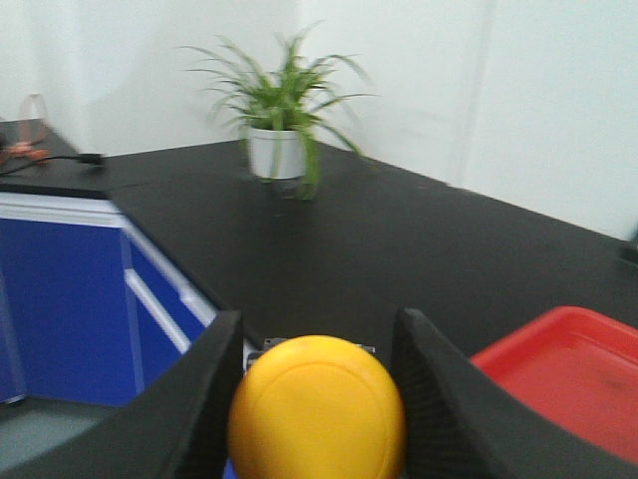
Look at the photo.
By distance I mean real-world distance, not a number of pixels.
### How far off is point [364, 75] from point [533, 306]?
949 millimetres

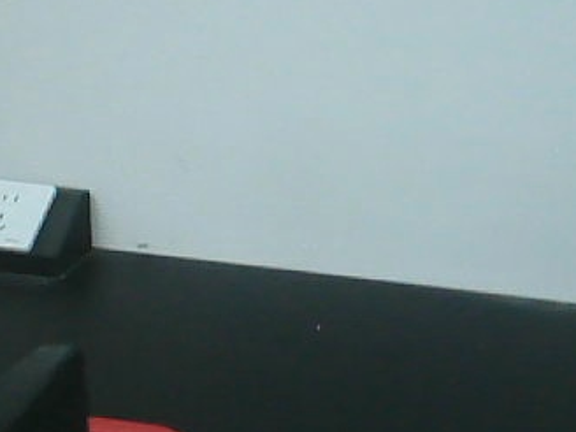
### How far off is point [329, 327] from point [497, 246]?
212 millimetres

